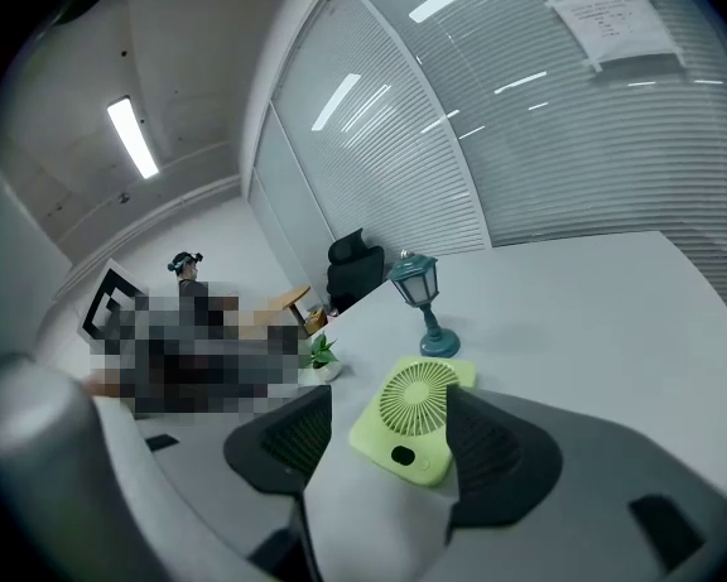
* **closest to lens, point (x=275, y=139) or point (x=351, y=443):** point (x=351, y=443)
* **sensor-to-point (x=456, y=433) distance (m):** 0.07
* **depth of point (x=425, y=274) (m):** 0.25
